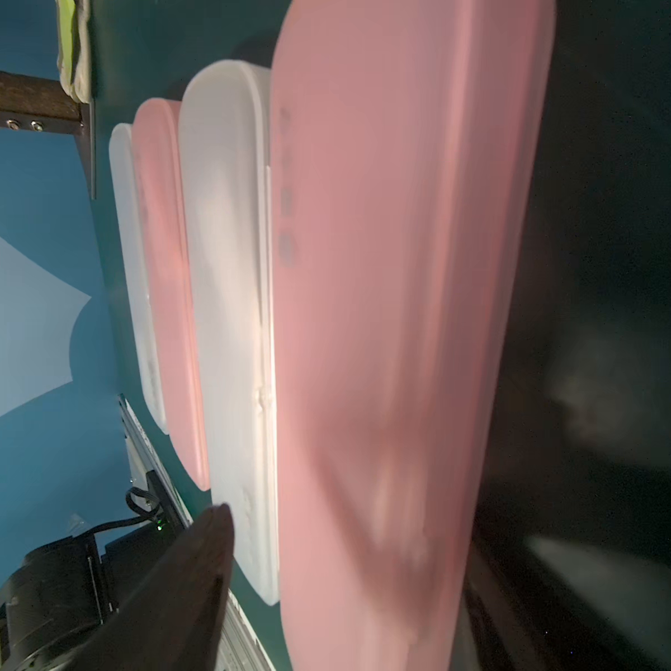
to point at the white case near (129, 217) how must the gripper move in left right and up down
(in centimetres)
left: 14.4 / up: 2.7
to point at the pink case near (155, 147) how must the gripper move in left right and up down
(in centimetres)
left: 9.1 / up: 7.3
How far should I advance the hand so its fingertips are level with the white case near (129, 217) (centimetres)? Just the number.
20.3
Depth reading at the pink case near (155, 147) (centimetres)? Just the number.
19.3
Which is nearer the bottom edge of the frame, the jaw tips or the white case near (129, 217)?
the jaw tips
